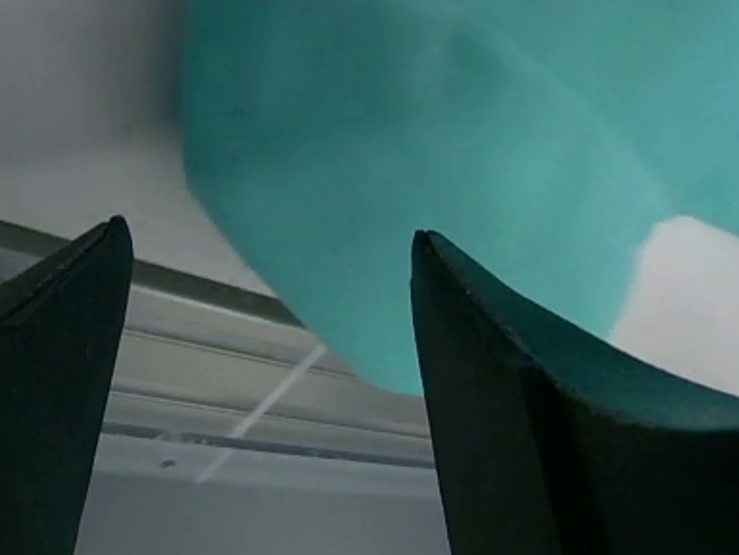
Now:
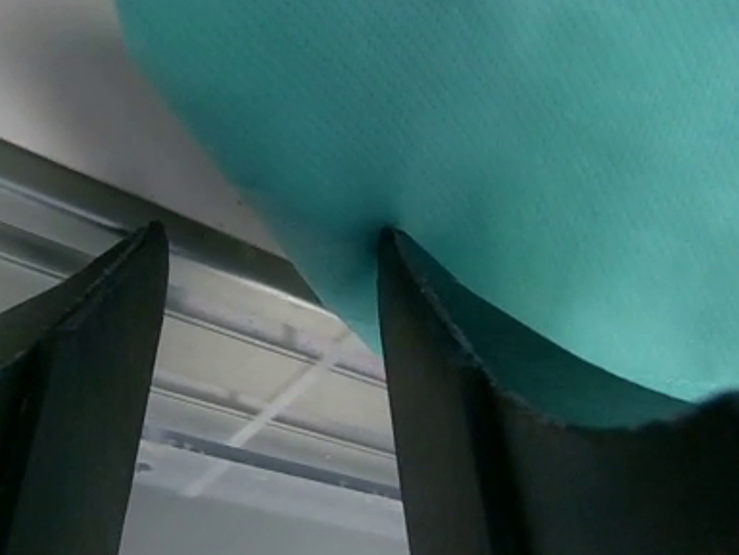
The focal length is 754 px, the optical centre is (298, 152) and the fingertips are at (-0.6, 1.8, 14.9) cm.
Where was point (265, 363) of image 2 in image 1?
[250, 371]
